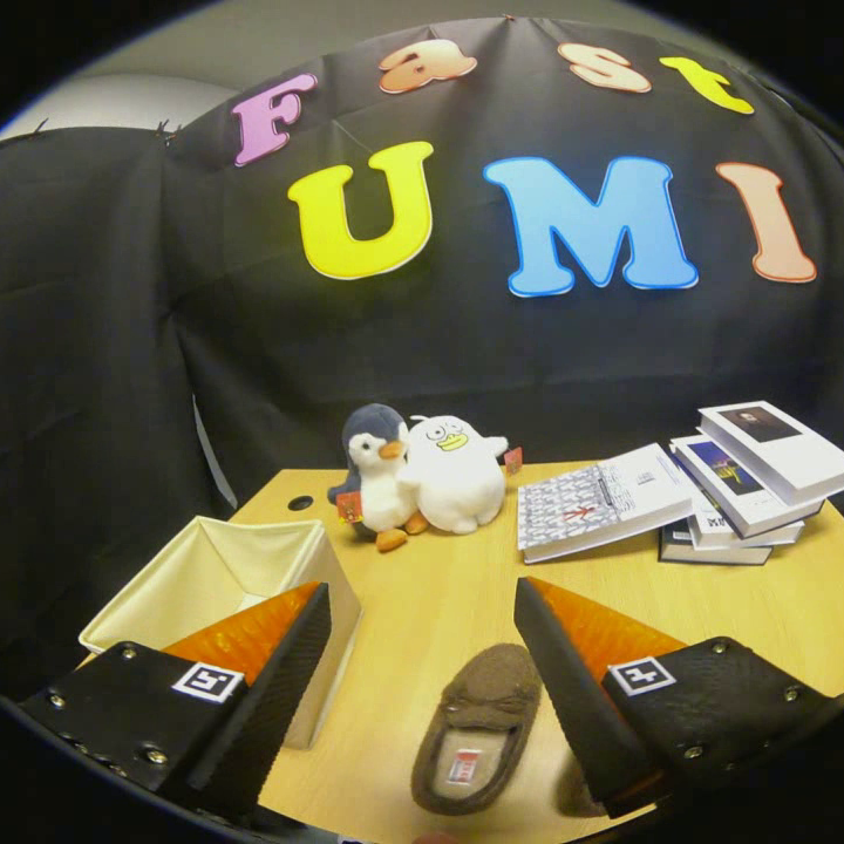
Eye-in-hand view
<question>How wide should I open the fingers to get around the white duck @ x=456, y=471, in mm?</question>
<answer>Somewhere near 162 millimeters.</answer>
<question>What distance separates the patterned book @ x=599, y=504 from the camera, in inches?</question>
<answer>Looks like 19.2 inches.</answer>
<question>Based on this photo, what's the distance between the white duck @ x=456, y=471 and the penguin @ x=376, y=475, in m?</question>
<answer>Approximately 0.117 meters.</answer>
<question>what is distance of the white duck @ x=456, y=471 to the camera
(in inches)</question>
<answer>Roughly 21.8 inches from the viewpoint.</answer>
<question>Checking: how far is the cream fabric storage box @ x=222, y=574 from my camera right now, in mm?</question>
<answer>Maybe 416 millimeters.</answer>
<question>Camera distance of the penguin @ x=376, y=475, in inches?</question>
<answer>Close to 22.2 inches.</answer>
